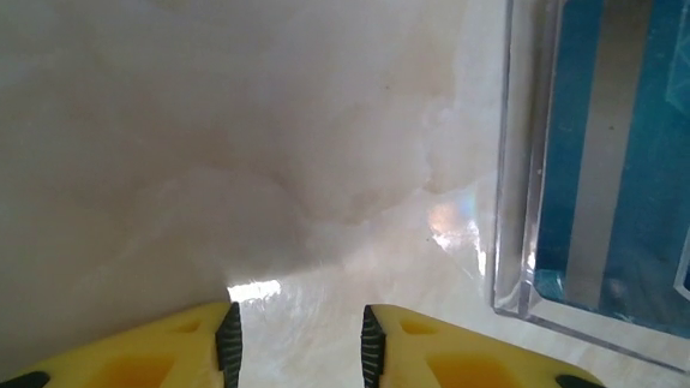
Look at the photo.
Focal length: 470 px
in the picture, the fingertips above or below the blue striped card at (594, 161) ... below
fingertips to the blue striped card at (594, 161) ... 87 millimetres
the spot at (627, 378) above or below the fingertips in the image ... below
